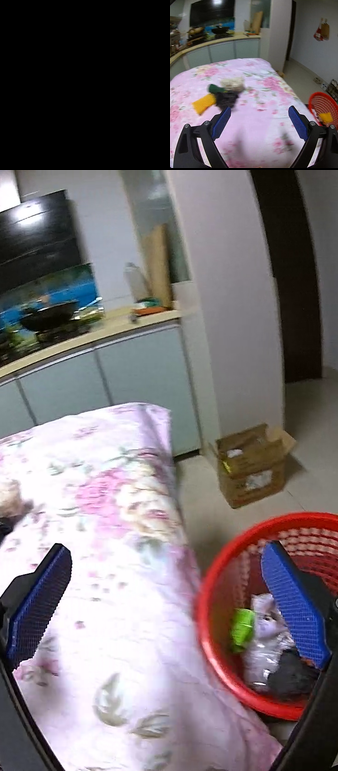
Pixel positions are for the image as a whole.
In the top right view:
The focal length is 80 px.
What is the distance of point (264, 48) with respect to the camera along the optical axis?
40.83 inches

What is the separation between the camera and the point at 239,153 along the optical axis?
0.120 m

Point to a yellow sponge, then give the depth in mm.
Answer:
(204,103), 201 mm

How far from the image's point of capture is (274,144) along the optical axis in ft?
0.443

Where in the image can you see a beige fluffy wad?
(233, 82)

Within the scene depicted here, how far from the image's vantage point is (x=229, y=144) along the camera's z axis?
0.446 feet

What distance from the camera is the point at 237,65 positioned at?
16.09 inches

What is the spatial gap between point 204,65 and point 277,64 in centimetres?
99.3

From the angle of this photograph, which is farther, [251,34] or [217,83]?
[251,34]

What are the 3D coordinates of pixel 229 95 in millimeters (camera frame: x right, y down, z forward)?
(-65, 30, 203)

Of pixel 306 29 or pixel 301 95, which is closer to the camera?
pixel 301 95

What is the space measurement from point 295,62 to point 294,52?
32.9cm

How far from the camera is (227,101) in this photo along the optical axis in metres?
0.191

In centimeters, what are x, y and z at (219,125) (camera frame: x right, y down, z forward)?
(-3.8, 4.3, 7.1)

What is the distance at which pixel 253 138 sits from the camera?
150mm

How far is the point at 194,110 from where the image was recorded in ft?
0.634

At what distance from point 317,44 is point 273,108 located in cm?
205.7

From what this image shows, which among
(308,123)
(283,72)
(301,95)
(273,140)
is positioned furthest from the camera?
(283,72)

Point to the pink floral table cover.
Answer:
[259,128]

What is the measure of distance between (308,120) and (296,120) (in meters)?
0.017

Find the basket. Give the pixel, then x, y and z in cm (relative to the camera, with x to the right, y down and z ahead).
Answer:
(323, 101), at (35.0, 8.9, 27.9)
